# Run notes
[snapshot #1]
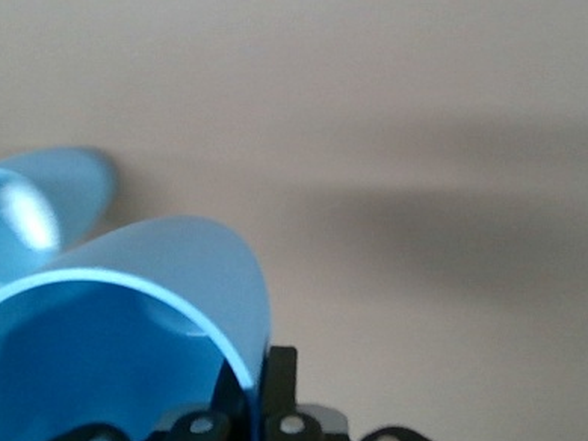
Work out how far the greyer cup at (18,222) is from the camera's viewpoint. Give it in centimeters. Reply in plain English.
The depth is 42.1 cm.

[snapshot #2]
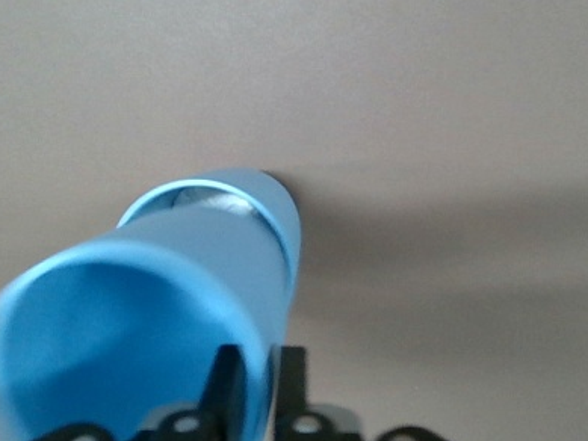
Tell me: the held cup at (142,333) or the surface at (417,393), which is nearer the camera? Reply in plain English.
The held cup at (142,333) is in front.

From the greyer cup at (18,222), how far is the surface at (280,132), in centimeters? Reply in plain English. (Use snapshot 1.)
Estimated: 19.8 cm.

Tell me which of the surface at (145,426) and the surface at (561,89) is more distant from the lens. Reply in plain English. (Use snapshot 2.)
The surface at (561,89) lies farther out.

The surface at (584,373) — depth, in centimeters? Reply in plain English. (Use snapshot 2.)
Depth: 34.3 cm.

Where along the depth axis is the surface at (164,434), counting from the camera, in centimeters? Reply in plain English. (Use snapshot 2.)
It's 11.9 cm away.

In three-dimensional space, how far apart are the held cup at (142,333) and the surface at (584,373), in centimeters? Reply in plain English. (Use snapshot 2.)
About 26.4 cm apart.

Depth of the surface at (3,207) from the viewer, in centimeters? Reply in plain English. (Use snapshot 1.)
41.4 cm from the camera.

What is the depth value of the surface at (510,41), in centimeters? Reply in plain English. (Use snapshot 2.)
About 30.6 cm.

